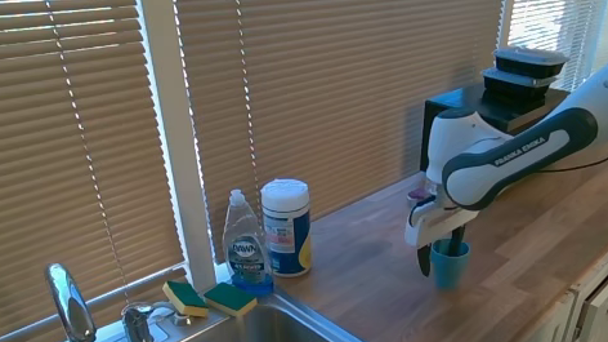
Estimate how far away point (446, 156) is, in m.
0.943
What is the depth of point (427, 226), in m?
1.005
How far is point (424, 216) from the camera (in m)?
0.986
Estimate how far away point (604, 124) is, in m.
0.722
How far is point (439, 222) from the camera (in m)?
1.027
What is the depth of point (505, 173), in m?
0.805
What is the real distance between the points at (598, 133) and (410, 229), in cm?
37.7
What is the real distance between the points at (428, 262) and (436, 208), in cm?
13.1
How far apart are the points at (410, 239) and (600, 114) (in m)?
0.406
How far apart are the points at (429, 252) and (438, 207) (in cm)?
10.6
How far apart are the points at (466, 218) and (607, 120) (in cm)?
39.5
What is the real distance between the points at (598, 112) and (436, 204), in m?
0.351
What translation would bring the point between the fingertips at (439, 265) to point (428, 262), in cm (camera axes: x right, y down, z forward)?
-3.6, -0.8, -5.4
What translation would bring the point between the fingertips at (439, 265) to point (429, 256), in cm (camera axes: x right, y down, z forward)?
-3.5, -2.1, -6.2
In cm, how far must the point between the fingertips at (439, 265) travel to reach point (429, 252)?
8.3
